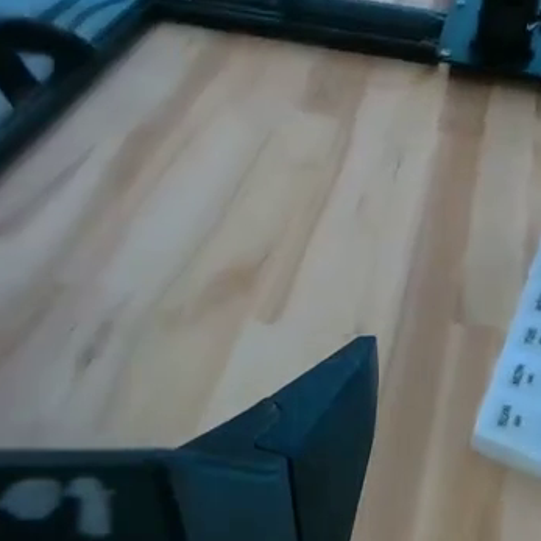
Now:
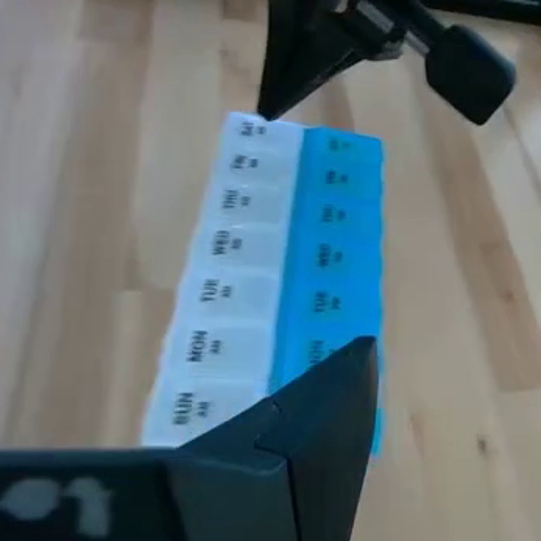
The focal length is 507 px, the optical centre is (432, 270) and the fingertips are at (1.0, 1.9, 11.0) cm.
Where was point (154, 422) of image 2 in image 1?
[483, 423]
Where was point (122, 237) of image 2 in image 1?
[456, 281]
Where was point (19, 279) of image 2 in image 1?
[391, 302]
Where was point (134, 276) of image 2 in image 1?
[461, 311]
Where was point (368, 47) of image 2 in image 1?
out of view
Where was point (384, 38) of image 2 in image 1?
out of view
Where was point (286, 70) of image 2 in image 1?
out of view
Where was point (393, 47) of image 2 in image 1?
out of view
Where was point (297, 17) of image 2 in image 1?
out of view
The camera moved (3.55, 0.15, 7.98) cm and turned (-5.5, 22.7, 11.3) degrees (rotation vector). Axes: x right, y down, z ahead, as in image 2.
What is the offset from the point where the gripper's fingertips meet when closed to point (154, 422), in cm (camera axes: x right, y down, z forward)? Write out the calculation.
Match in image 1: (483, 423)
Lens distortion: small
Without the rotation = (483, 423) rotated by (5.5, -22.7, -11.3) degrees = (305, 382)
Shift in x = 305 − 154 = 151 px
Pixels from centre = 305 − 432 = -127 px
Depth = (focal length × move right − pixels from centre × move ahead) ÷ shift = (507 × 3.55 − (-127) × 7.98) ÷ 151 = (1799.85 − (-1013.46)) ÷ 151 = 2813.31 ÷ 151 = 18.6 cm
Right of the camera ≈ -10.3 cm
Down from the camera ≈ 5.7 cm
From the fingertips = (right, down, depth) − fingertips = (-10.3, 5.7, 18.6) − (1.0, 1.9, 11.0) = (-11.3, 3.8, 7.6) cm
Between the fingers? no
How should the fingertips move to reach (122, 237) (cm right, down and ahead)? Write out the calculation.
Match in image 1: (456, 281)
Lens distortion: small
Without the rotation = (456, 281) rotated by (5.5, -22.7, -11.3) degrees = (245, 247)
Shift in x = 245 − 122 = 123 px
Pixels from centre = 245 − 432 = -187 px
Depth = (focal length × move right − pixels from centre × move ahead) ÷ shift = (507 × 3.55 − (-187) × 7.98) ÷ 123 = (1799.85 − (-1492.26)) ÷ 123 = 3292.11 ÷ 123 = 26.8 cm
Right of the camera ≈ -16.6 cm
Down from the camera ≈ -1.7 cm
From the fingertips = (right, down, depth) − fingertips = (-16.6, -1.7, 26.8) − (1.0, 1.9, 11.0) = (-17.6, -3.6, 15.8) cm
Between the fingers? no
